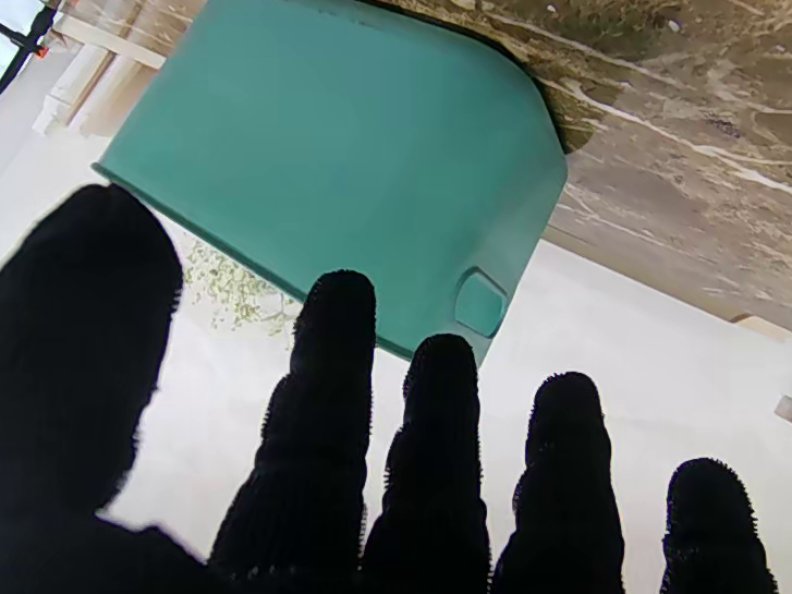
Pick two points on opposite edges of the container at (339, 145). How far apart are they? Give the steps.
True size ≈ 14.4 cm
Edge pixels: (275, 286), (423, 21)
Size in pixels = √((423 − 275)² + (286 − 21)²) = 304 px
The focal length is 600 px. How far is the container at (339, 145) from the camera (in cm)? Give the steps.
Distance from the camera = focal length × true size ÷ size in pixels = 600 × 14.4 ÷ 304 = 28.4 cm
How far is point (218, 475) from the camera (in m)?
0.73
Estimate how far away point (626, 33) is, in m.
0.22
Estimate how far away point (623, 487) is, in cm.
55.5
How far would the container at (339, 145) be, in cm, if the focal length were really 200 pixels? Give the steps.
Distance from the camera = focal length × true size ÷ size in pixels = 200 × 14.4 ÷ 304 = 9.5 cm
